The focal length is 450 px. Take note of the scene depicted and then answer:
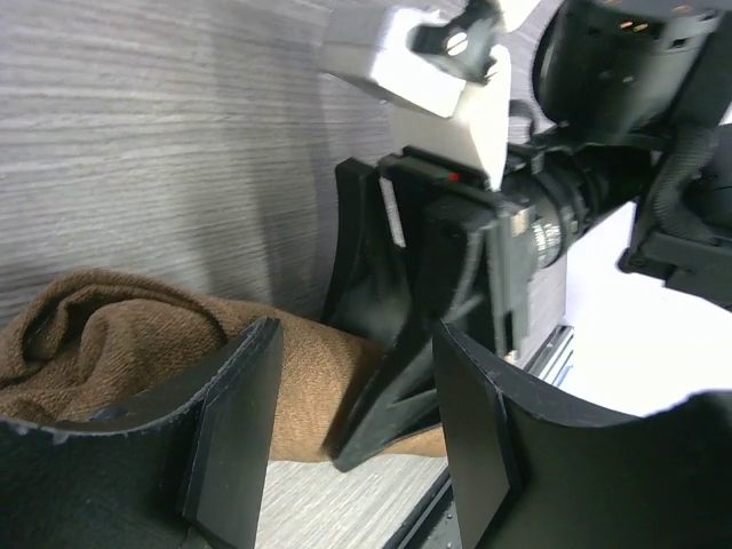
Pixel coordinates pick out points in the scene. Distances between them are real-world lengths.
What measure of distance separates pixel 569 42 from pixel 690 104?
5.2 cm

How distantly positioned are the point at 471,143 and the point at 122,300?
123 mm

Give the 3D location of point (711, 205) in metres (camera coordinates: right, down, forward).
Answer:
(0.143, -0.030, 0.185)

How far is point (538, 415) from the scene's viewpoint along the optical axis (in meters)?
0.072

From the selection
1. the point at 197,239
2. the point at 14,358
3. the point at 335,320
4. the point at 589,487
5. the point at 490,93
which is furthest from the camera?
the point at 335,320

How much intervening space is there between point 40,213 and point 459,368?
0.417 ft

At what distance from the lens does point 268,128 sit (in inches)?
7.80

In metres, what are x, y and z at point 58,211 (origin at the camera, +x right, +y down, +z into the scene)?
(-0.093, -0.020, 0.134)

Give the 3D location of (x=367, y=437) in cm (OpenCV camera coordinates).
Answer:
(0.0, 6.6, 18.5)

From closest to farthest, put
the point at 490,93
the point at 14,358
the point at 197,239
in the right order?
1. the point at 14,358
2. the point at 490,93
3. the point at 197,239

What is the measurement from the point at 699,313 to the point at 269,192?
0.710 metres

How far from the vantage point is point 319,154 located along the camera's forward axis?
0.743 ft

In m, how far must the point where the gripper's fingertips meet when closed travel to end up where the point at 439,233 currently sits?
0.043

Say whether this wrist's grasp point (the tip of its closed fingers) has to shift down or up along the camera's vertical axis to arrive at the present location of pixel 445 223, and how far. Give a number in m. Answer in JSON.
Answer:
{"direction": "up", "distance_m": 0.036}

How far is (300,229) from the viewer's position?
0.218 metres

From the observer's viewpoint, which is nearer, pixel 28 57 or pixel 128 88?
pixel 28 57

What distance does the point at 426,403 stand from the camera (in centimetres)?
19.6

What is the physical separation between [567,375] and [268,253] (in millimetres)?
684

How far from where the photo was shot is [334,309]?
0.207 meters

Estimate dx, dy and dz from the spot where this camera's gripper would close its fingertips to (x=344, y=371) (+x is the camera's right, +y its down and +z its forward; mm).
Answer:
(-6, 20, 32)

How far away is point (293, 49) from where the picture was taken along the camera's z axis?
206mm

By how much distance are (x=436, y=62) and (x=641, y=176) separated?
136mm

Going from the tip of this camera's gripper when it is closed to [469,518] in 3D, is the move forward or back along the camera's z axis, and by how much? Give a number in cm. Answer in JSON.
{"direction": "back", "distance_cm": 4.7}

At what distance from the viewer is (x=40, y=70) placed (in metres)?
0.128

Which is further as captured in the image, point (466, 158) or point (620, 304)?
point (620, 304)

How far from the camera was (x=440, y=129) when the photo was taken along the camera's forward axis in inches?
6.26

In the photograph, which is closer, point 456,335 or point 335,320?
point 456,335
